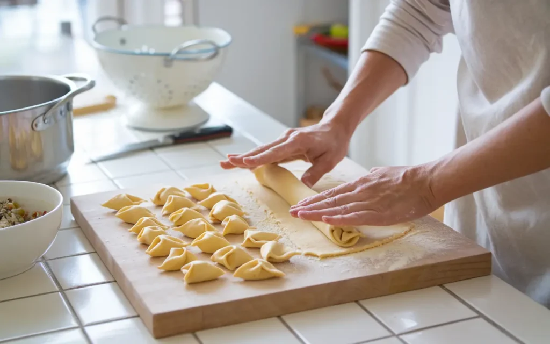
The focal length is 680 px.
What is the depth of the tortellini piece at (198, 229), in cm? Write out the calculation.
Edges: (173, 228), (217, 230)
Physical size ~ 7.0 cm
Size in the image = sqrt((217 - 173)**2 + (230 - 228)**2) = 44 px
Distance from the camera = focal length * physical size / size in the image = 680 * 7.0 / 44 = 108.2 cm
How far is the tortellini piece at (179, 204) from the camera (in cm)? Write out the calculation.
Edges: (161, 213), (197, 204)
Physical size ~ 6.3 cm
Size in the image = sqrt((197 - 161)**2 + (213 - 204)**2) = 37 px
Distance from the camera = focal length * physical size / size in the image = 680 * 6.3 / 37 = 115.8 cm
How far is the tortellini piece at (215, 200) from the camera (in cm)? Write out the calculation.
Edges: (198, 203), (231, 197)
Physical size ~ 5.9 cm
Size in the image = sqrt((231 - 198)**2 + (203 - 197)**2) = 34 px
Distance from the camera = focal length * physical size / size in the image = 680 * 5.9 / 34 = 118.0 cm
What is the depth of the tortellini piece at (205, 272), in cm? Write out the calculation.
Edges: (183, 278), (224, 271)
Physical size ~ 5.6 cm
Size in the image = sqrt((224 - 183)**2 + (278 - 271)**2) = 42 px
Distance from the camera = focal length * physical size / size in the image = 680 * 5.6 / 42 = 90.7 cm
